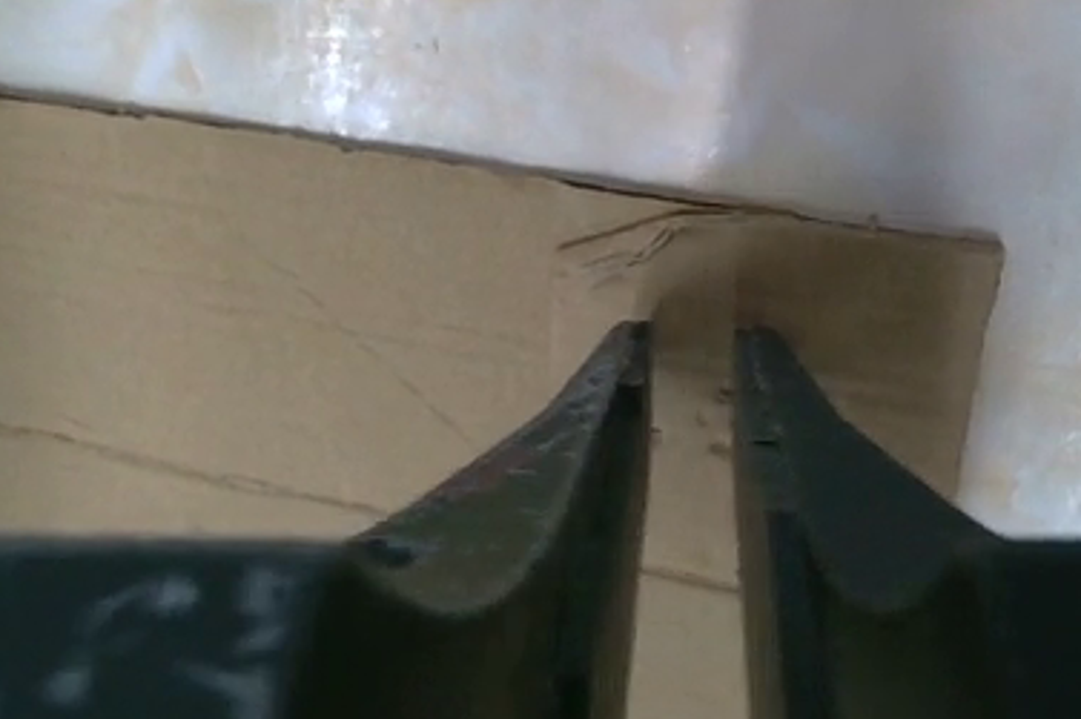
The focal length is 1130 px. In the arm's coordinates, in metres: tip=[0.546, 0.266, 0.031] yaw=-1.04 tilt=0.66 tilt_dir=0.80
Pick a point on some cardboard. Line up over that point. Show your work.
Cardboard: at (73, 319)
Where the gripper would land: (690, 335)
Error right in the picture ≈ -0.100 m
Error up in the picture ≈ -0.007 m
Picture right, in the arm's axes = (cos(yaw), sin(yaw)) = (cos(-1.04), sin(-1.04)) = (0.506, -0.862)
Picture up, in the arm's axes = (-sin(yaw), cos(yaw)) = (0.862, 0.506)
Move = error right · picture right + error up · picture up = -0.100 · (0.506, -0.862) + (-0.007) · (0.862, 0.506) = (-0.057, 0.083) m
Target = tip + move = (0.546, 0.266) + (-0.057, 0.083) = (0.489, 0.349) m
Distance to move = √((-0.057)² + 0.083²) = 0.101 m
Lined up before the move (within 0.02 m)? 0.101 ≥ 0.02, so no
